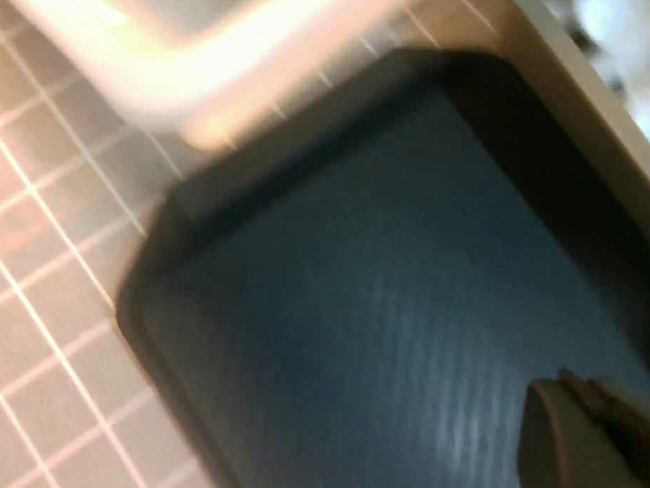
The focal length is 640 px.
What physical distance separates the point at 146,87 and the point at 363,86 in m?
0.17

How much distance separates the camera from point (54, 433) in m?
0.37

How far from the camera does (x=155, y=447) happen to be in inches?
14.85

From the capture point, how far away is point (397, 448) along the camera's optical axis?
389 millimetres

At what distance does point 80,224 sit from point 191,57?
0.561 feet

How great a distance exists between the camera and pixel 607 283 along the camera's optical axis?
0.42 metres

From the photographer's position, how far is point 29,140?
1.356 ft

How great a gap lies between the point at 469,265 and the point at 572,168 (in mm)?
99

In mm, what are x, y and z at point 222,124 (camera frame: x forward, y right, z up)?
(420, -66, 78)

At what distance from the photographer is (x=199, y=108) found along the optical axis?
28.1 cm

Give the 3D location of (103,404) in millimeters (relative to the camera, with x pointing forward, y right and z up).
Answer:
(380, -130, -94)

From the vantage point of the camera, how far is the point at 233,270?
40.4 cm

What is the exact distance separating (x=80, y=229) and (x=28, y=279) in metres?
0.04

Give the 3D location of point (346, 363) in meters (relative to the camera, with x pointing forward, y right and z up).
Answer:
(0.398, 0.014, -0.075)

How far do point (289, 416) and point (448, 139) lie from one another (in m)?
0.21

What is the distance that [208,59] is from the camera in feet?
0.92

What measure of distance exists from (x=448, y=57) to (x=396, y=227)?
0.12 meters

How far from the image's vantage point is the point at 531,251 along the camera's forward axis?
0.42 metres
